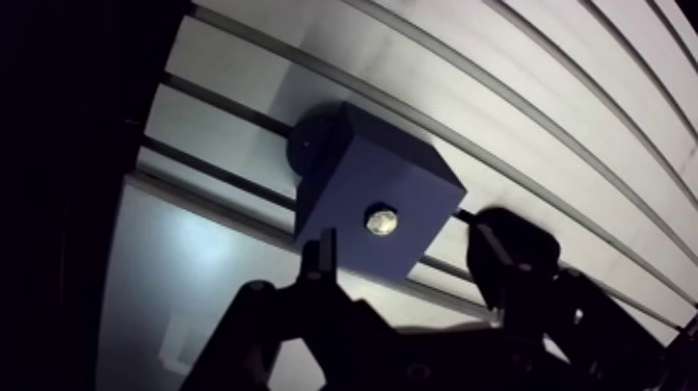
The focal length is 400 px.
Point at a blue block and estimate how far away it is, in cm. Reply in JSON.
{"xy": [369, 168], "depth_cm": 20.9}
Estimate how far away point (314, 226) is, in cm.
22.4
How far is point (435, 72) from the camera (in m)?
0.254
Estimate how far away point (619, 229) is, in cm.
33.1
